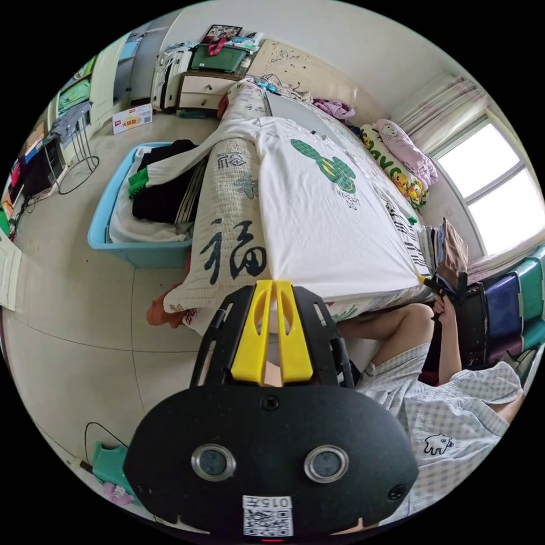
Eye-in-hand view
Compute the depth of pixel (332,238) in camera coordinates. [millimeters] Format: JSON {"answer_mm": 344}
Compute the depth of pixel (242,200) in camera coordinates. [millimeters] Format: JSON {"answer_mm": 297}
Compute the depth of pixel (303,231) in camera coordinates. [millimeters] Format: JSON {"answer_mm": 308}
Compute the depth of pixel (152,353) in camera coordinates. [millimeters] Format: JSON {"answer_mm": 560}
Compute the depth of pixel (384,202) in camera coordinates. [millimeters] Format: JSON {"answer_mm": 713}
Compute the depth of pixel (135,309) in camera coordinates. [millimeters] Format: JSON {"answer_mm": 583}
